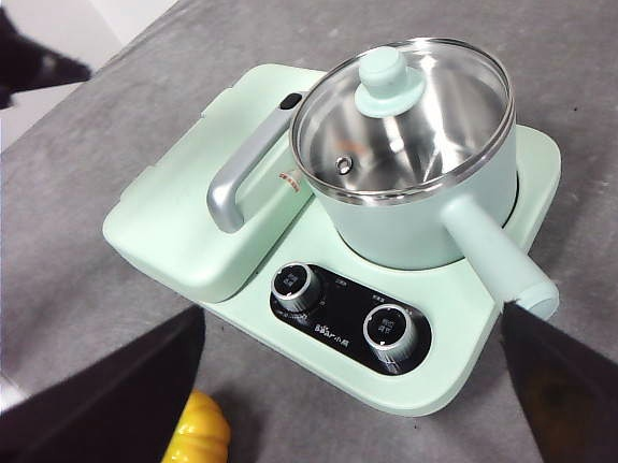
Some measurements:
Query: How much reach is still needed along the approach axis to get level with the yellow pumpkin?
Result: 15.2 cm
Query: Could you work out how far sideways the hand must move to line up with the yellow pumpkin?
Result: left by 10.5 cm
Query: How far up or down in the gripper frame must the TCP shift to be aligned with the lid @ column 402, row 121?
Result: up by 0.8 cm
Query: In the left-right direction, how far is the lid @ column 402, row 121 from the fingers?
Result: right by 3.2 cm
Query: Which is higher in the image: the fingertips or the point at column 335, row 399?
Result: the fingertips
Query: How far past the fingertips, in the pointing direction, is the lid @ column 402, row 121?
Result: 20.9 cm
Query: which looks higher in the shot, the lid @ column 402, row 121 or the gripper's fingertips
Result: the lid @ column 402, row 121
